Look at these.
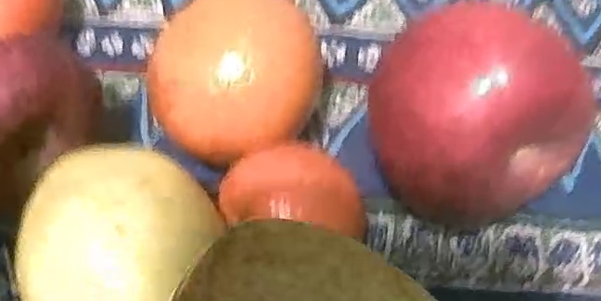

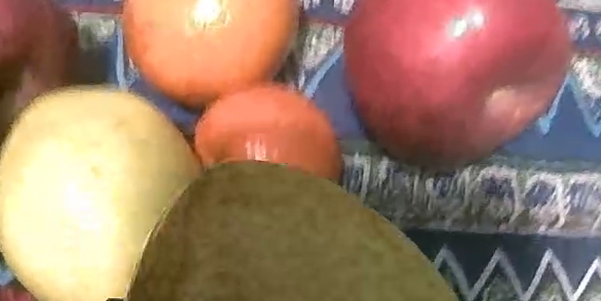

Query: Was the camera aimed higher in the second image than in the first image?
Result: no
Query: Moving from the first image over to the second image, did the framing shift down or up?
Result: down
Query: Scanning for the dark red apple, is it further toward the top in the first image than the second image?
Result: no
